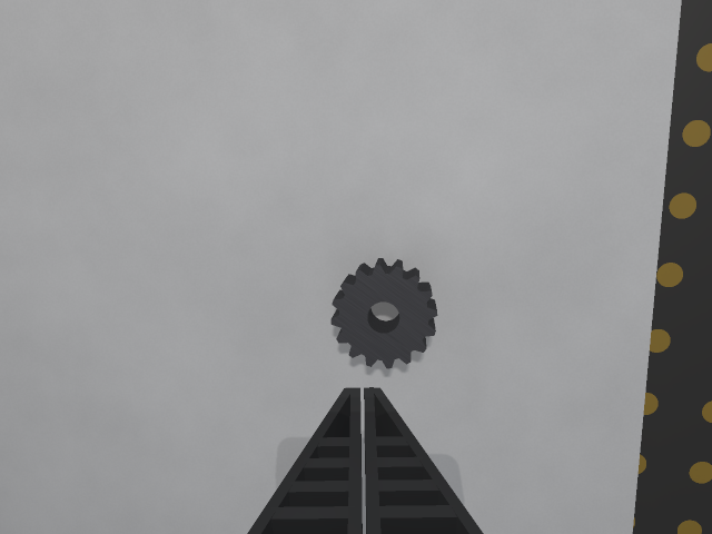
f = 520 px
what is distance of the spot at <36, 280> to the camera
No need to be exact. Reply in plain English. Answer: Around 9 inches.
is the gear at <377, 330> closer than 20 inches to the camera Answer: yes
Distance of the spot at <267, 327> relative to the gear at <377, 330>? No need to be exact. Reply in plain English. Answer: Approximately 2 inches.
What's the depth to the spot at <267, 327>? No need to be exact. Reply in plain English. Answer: 8 inches from the camera.
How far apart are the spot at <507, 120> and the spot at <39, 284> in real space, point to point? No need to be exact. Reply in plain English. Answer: Roughly 8 inches in a straight line.
